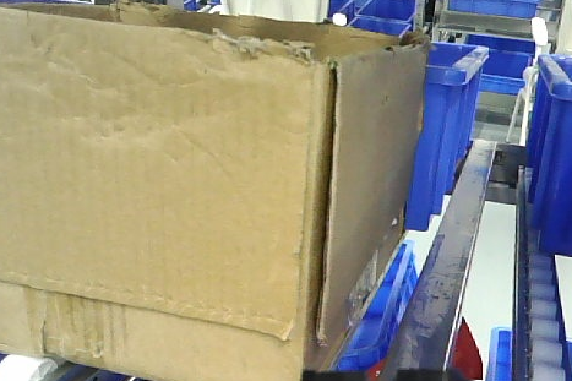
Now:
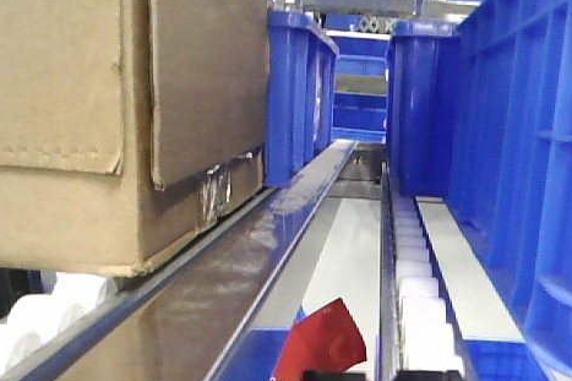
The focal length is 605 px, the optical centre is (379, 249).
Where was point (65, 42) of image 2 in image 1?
[254, 229]
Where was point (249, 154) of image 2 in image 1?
[394, 221]
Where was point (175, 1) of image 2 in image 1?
[350, 168]
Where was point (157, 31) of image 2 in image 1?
[333, 211]
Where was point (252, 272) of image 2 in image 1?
out of view
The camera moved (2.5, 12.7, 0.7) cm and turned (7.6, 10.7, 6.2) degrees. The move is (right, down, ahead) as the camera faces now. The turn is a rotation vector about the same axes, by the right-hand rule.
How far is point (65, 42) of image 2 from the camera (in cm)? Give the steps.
In image 1: (254, 229)
Lens distortion: small
Corrected for the turn = (254, 229) rotated by (-7.6, -10.7, -6.2) degrees = (132, 332)
Disparity in y = 332 - 42 = 290 px
Pixels from centre = 332 - 249 = 83 px
Depth = (focal length × move down - pixels from centre × move ahead) / disparity = (605 × 12.7 - 83 × 0.7) / 290 = (7683.5 - 58.1) / 290 = 7625.4 / 290 = 26.3 cm
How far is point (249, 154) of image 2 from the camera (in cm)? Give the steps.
In image 1: (394, 221)
Lens distortion: small
Corrected for the turn = (394, 221) rotated by (-7.6, -10.7, -6.2) degrees = (281, 306)
Disparity in y = 306 - 154 = 152 px
Pixels from centre = 306 - 249 = 57 px
Depth = (focal length × move down - pixels from centre × move ahead) / disparity = (605 × 12.7 - 57 × 0.7) / 152 = (7683.5 - 39.9) / 152 = 7643.6 / 152 = 50.3 cm
